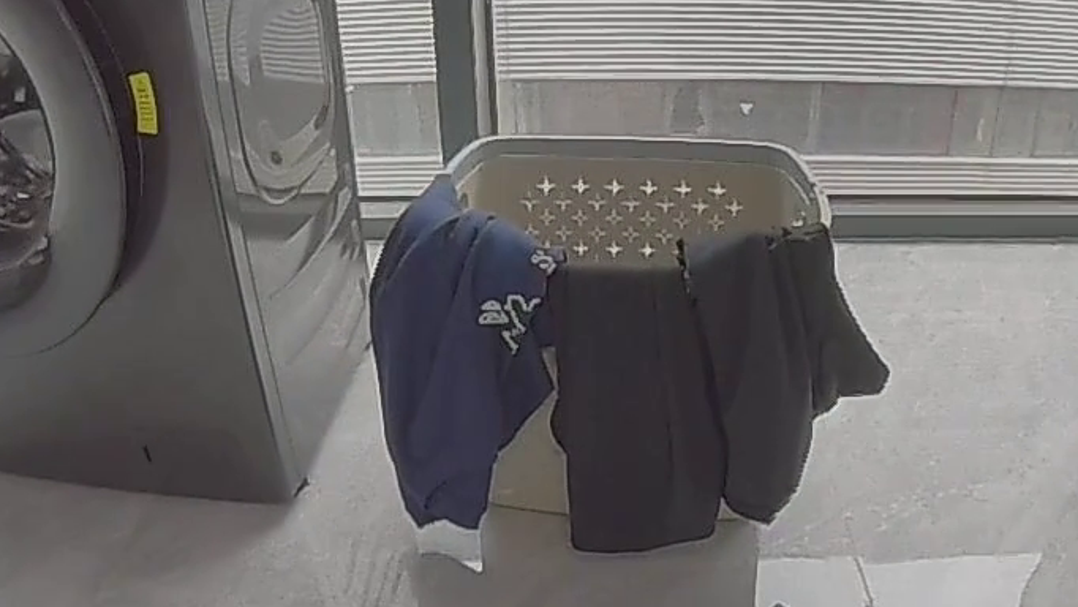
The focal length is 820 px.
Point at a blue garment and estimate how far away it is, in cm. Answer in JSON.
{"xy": [462, 280], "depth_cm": 71.4}
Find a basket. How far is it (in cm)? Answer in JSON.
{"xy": [588, 196], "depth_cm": 97.1}
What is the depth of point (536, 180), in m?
0.97
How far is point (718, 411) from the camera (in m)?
0.73
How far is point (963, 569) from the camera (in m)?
0.78
